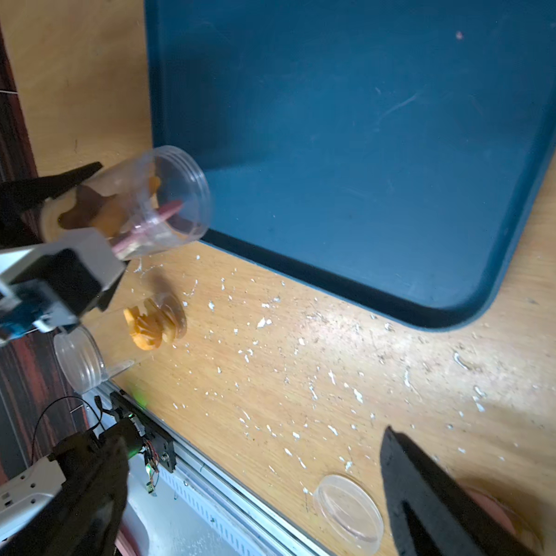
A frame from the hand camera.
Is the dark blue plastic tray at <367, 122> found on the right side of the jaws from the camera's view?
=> yes
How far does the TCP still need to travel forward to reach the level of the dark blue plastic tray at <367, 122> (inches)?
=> Approx. 5.9in.
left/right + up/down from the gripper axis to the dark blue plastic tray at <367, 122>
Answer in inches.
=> 2.8in right, then 3.2in up.
